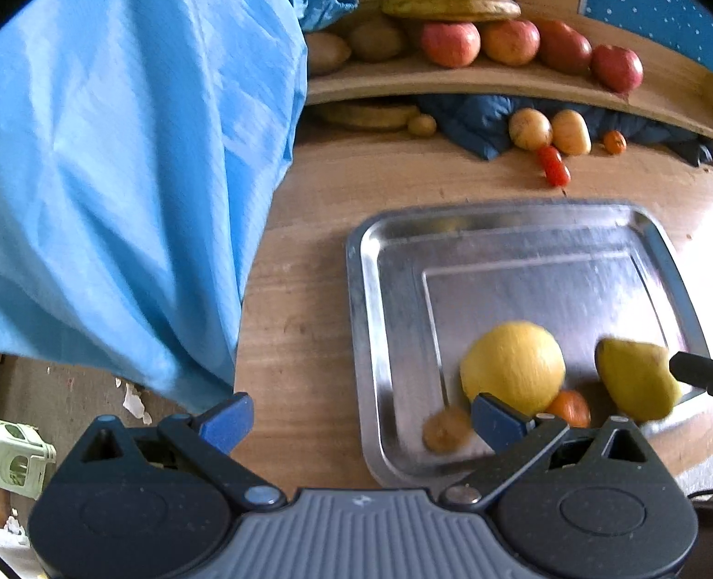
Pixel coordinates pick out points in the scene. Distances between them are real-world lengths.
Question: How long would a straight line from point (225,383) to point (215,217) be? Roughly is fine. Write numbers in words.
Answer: Twenty-two centimetres.

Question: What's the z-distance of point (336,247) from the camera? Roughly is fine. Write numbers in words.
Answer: Twenty-eight centimetres.

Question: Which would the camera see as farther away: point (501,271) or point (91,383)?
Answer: Point (91,383).

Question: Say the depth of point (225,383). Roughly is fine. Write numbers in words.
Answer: Thirty-five centimetres.

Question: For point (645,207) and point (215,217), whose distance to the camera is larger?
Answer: Point (645,207).

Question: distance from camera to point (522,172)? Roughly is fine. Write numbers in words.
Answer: Thirty centimetres.

